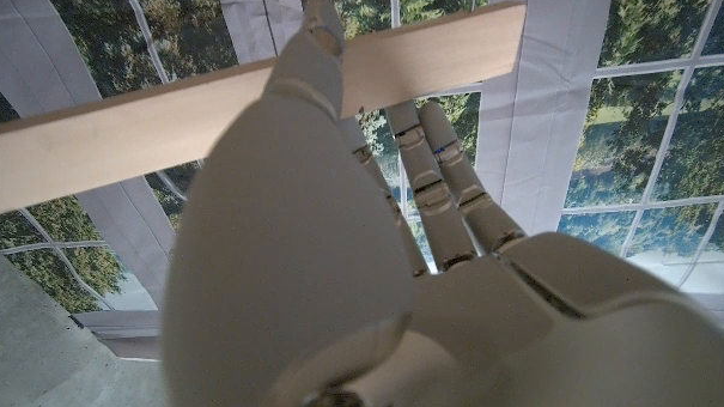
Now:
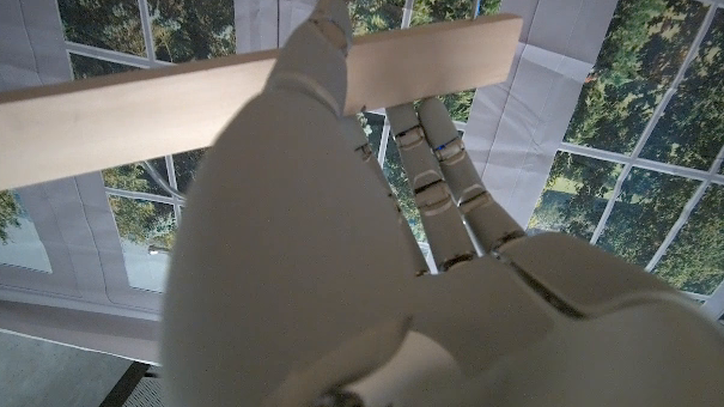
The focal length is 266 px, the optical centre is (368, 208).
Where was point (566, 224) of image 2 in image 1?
[620, 156]
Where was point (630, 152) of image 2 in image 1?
[688, 53]
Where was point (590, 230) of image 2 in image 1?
[651, 155]
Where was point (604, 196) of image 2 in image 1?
[663, 113]
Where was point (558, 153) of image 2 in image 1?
[595, 82]
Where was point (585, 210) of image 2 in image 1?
[641, 134]
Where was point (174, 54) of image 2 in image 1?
hidden
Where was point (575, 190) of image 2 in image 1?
[623, 117]
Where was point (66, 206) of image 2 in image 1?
[152, 256]
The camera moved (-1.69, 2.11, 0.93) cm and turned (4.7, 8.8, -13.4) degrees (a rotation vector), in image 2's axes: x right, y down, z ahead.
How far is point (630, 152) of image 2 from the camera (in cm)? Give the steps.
Same point in image 1: (688, 53)
Lens distortion: small, but non-square pixels can throw off triangulation
Depth by eye ≈ 42.1 cm
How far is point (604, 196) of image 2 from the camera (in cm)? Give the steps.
Same point in image 1: (663, 113)
Lens distortion: small, but non-square pixels can throw off triangulation
Depth by eye ≈ 44.7 cm
